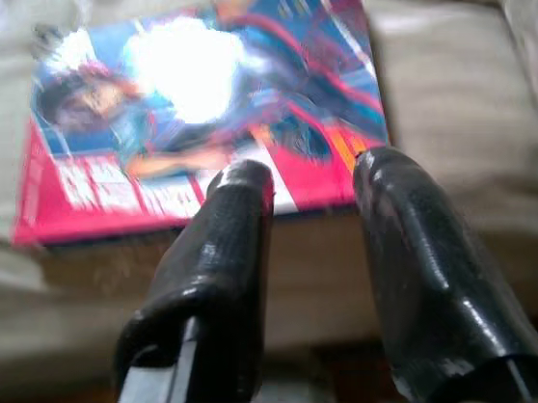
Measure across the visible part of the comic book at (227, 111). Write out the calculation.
True size ≈ 20.8 cm
Edge pixels: (30, 136), (378, 92)
Apparent size = √((378 − 30)² + (136 − 92)²) = 351 px
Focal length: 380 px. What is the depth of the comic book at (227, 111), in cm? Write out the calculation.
Depth = focal length × true size / apparent size = 380 × 20.8 / 351 = 22.5 cm
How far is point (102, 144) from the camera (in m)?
0.222
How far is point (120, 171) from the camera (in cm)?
21.4
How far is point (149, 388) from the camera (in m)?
0.064
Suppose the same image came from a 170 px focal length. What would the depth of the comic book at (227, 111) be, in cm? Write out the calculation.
Depth = focal length × true size / apparent size = 170 × 20.8 / 351 = 10.1 cm
